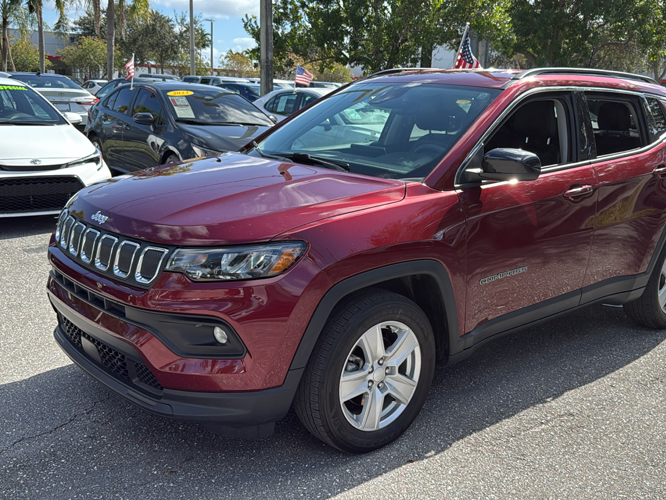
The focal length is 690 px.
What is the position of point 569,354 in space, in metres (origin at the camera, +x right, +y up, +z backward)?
(1.56, -0.69, -4.49)

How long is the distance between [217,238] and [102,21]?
210 feet

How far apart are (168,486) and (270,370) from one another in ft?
2.27

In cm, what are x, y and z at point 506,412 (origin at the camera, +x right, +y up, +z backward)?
(93, -87, -366)

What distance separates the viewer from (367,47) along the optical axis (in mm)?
21442

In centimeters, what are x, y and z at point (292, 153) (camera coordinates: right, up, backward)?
(-23, 55, -398)

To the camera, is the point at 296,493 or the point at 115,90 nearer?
the point at 296,493

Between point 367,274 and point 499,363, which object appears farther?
point 499,363

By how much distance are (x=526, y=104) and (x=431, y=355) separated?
1572 millimetres

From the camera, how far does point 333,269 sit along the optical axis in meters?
2.82

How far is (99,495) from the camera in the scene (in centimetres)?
287

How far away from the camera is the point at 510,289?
3.64m

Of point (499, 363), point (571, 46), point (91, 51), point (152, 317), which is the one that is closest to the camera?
point (152, 317)

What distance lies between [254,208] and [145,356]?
0.74 metres

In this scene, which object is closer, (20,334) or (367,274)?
(367,274)

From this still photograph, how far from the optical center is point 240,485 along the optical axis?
2.96m

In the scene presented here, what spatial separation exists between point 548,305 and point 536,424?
0.72 meters

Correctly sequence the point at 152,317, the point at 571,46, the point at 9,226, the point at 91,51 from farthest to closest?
1. the point at 91,51
2. the point at 571,46
3. the point at 9,226
4. the point at 152,317

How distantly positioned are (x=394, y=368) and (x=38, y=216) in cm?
623

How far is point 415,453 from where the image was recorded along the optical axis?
323 cm

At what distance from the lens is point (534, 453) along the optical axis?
3.26 metres

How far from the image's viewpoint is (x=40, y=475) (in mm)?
3007

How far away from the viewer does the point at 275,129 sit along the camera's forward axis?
177 inches
